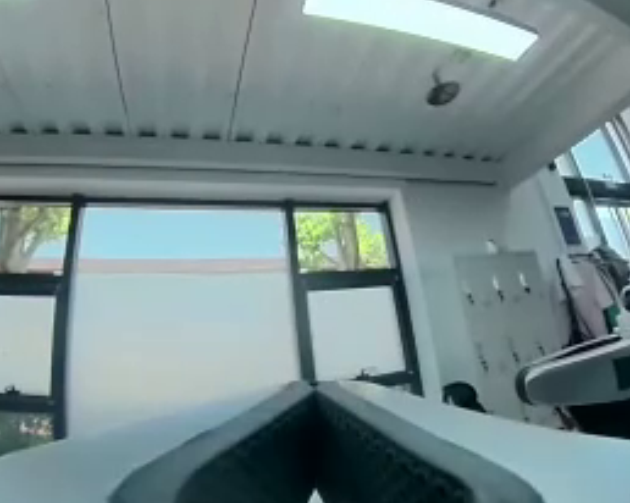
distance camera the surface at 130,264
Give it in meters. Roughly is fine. roughly 2.6 metres
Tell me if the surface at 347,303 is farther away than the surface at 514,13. yes
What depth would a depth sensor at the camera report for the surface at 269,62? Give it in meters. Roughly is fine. roughly 1.9 metres
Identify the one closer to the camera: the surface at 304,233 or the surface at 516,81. the surface at 516,81
